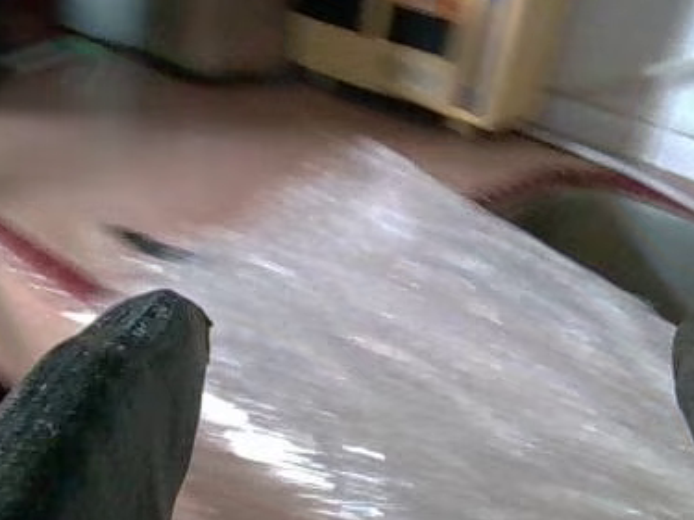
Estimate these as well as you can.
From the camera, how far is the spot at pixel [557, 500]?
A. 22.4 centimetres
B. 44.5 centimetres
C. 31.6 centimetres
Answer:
A.
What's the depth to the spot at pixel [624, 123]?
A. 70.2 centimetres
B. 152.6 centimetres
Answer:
A.
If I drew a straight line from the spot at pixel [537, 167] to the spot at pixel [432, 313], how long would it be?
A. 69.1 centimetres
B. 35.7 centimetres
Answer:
B.
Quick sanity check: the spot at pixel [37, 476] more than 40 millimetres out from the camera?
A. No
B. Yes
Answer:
B.
